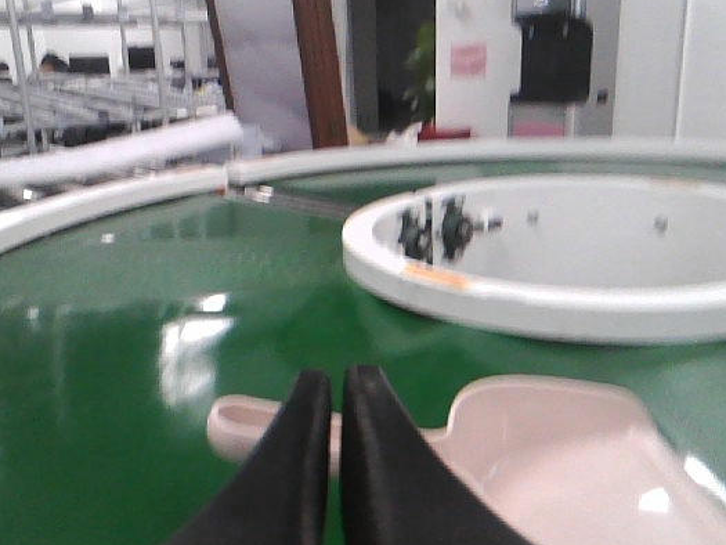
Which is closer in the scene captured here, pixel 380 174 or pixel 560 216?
pixel 560 216

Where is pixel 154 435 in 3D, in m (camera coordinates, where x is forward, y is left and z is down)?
(0.491, 0.150, 0.116)

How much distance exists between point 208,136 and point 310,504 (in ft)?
6.074

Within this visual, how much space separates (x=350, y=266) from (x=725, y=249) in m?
0.578

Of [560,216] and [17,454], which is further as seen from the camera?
[560,216]

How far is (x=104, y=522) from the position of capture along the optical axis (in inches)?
15.88

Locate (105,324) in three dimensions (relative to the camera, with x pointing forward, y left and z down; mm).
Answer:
(693, 263, 53)

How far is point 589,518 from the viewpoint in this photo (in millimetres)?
398

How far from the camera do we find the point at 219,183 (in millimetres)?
1396

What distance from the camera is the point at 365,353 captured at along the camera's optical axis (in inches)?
24.24

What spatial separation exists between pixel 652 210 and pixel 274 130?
52.94 inches

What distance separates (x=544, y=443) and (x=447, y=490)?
38.5 centimetres

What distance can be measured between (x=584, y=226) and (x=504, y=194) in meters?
0.145

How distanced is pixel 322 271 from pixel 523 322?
0.925 ft

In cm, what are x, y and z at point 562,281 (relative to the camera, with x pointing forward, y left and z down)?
(117.8, -33.7, 1.5)

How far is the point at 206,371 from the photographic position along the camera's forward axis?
0.587 metres

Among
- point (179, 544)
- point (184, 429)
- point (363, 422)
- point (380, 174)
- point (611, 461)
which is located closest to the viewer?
point (179, 544)

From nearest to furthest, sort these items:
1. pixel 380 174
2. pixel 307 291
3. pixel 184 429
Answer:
pixel 184 429, pixel 307 291, pixel 380 174

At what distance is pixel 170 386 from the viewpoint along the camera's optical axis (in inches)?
22.15

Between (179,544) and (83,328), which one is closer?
(179,544)

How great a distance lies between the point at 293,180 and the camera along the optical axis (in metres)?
1.440

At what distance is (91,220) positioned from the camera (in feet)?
3.757

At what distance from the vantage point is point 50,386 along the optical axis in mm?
567
